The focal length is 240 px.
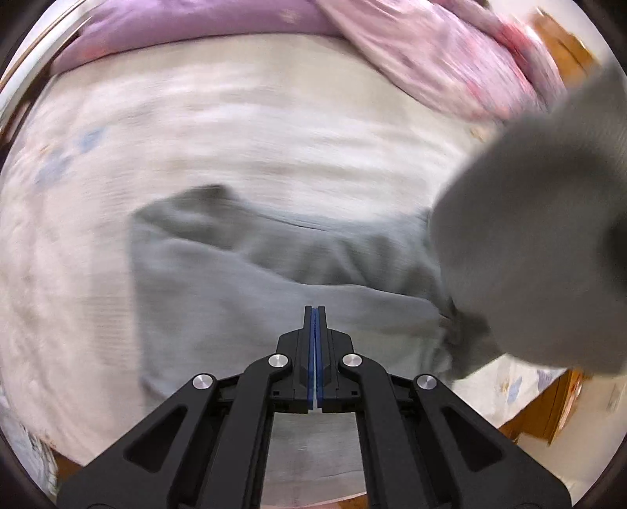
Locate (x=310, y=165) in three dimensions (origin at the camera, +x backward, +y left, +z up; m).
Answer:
(-0.297, 0.003, 0.115)

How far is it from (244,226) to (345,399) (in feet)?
0.68

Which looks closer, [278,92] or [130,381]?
[130,381]

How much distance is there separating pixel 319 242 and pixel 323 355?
0.18 meters

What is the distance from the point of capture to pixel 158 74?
283 millimetres

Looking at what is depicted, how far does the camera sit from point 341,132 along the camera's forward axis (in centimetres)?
31.8

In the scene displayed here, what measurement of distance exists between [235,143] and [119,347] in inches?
11.62

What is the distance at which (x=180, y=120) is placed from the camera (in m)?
0.27

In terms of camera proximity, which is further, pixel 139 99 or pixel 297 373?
pixel 139 99

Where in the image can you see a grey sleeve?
(541, 243)

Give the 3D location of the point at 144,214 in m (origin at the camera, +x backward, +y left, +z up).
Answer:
(-0.239, 0.205, 0.049)

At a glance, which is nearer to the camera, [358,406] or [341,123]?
[358,406]

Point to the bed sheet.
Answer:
(235, 129)

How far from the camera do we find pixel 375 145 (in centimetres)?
32.5

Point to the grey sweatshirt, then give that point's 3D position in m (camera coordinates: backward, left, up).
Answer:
[243,282], at (-0.243, 0.072, -0.029)

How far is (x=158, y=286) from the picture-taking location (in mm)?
220

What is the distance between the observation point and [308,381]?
0.240 feet

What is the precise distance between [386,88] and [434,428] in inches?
19.30

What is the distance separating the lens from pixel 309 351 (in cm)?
8.8

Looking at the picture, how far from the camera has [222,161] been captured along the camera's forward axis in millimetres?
272
